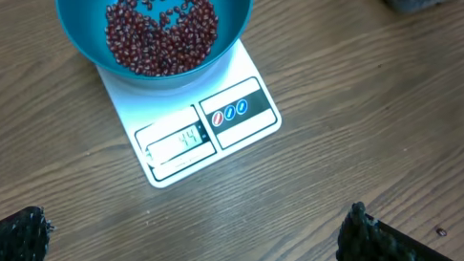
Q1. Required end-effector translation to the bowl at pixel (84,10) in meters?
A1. Head 0.108m left, 0.033m up and 0.235m forward.

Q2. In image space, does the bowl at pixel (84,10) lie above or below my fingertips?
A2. The bowl at pixel (84,10) appears above the fingertips in the camera image.

